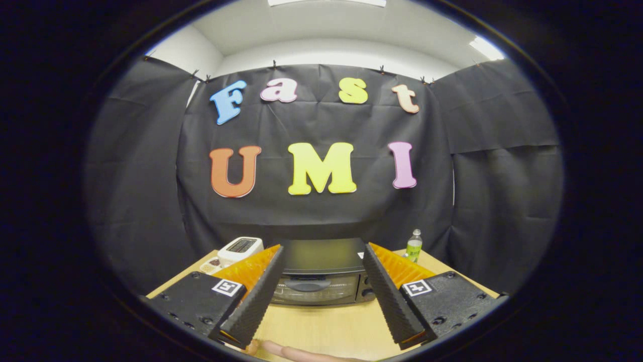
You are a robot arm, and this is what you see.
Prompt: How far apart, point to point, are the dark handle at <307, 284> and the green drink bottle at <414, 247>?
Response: ~16.9 inches

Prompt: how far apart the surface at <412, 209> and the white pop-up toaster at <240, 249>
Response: ~36.5 inches

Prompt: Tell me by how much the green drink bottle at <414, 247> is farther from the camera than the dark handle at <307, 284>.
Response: ~7.8 inches

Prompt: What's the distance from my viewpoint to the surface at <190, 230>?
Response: ~28.0 inches

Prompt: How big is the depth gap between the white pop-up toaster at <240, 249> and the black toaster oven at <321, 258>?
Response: ~3.1 inches

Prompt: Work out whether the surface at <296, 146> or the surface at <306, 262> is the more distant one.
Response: The surface at <296, 146>

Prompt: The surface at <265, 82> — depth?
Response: ~33.8 inches

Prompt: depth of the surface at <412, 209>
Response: ~35.2 inches

